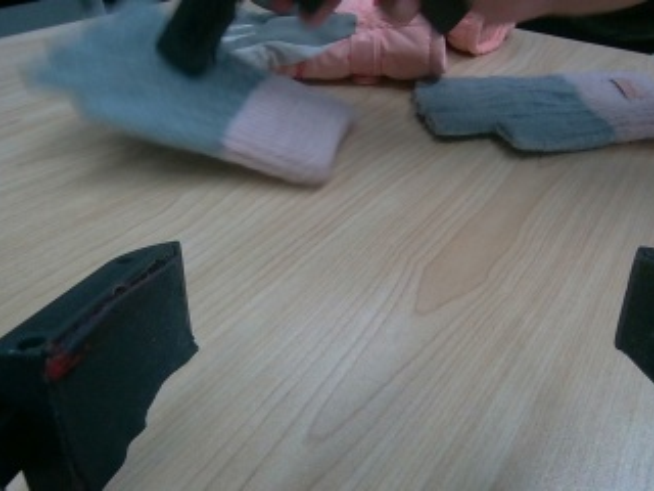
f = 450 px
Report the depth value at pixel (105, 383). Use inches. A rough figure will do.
3
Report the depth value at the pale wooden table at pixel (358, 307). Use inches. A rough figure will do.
6
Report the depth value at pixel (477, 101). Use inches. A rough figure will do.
11
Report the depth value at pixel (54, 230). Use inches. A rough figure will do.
8
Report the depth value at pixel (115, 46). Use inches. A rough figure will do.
9
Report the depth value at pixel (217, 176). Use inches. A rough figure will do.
9
